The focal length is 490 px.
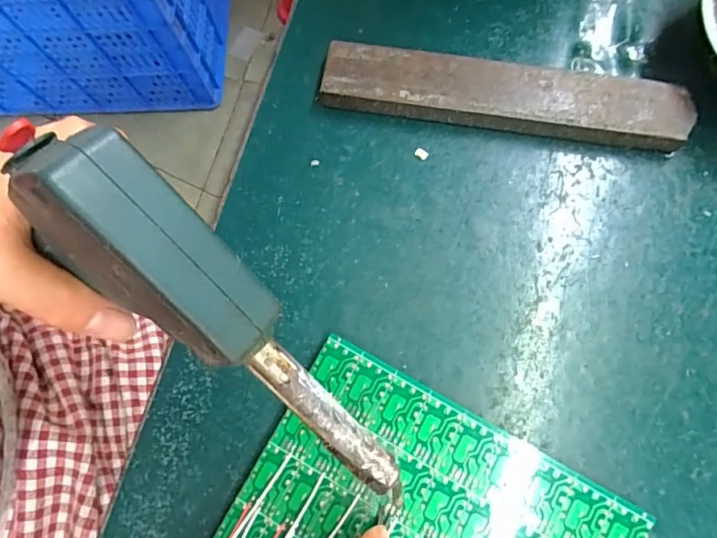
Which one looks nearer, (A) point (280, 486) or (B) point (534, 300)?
(A) point (280, 486)

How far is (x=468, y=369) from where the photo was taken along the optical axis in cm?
25.2

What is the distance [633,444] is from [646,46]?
0.225 metres

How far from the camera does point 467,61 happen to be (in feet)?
0.899

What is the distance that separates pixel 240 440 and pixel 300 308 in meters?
0.073

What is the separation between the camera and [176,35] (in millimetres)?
888

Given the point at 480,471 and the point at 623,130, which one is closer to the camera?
the point at 480,471

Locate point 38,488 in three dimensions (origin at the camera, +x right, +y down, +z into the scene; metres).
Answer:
(-0.185, 0.126, 0.283)

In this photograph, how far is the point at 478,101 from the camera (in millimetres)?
269

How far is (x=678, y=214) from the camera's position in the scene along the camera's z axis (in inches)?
10.43

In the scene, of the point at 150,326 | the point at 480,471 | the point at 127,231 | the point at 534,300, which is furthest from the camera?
the point at 150,326

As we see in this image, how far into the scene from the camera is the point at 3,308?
1.100 ft

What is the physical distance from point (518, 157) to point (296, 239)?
0.133 m

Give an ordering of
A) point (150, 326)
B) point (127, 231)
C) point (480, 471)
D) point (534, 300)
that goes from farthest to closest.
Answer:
1. point (150, 326)
2. point (534, 300)
3. point (480, 471)
4. point (127, 231)

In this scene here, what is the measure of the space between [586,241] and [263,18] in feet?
3.710

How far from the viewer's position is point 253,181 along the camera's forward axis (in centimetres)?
28.2

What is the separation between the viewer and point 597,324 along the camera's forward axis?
0.253 metres

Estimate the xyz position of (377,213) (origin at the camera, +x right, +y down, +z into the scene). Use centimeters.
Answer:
(1.1, -3.1, 27.4)

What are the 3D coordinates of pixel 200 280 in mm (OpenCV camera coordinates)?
(-48, 4, 150)

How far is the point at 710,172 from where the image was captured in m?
0.268

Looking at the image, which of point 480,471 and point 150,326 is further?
point 150,326

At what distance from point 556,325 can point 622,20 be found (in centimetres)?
18.9

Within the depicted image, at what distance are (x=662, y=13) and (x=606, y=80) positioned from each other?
0.072 metres
